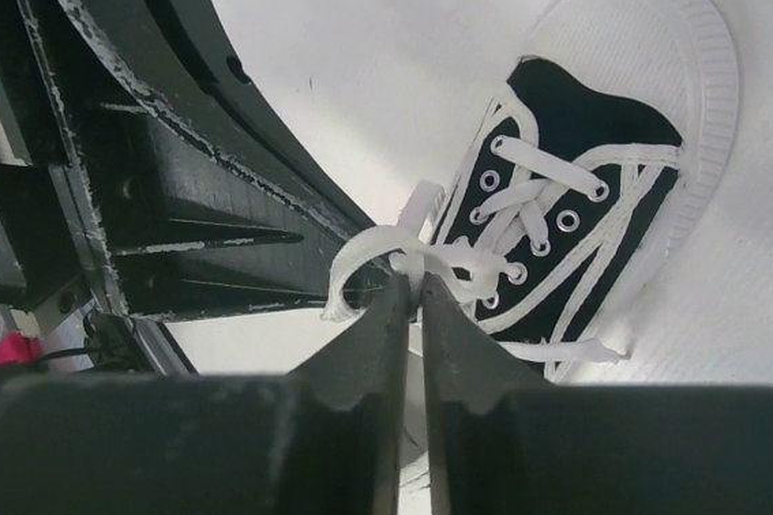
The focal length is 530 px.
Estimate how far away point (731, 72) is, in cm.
19.6
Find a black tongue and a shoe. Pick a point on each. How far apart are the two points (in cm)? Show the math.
Black tongue: at (577, 117), depth ~ 20.7 cm
Shoe: at (596, 161), depth ~ 20.1 cm
Offset in the image plane ~ 1.9 cm
Depth offset = 20.7 - 20.1 = 0.6 cm
Total distance = sqrt(offset in the image plane**2 + depth offset**2) = sqrt(1.9**2 + 0.6**2) = 2.0 cm
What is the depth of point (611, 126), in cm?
20.1
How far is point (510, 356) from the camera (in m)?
0.09
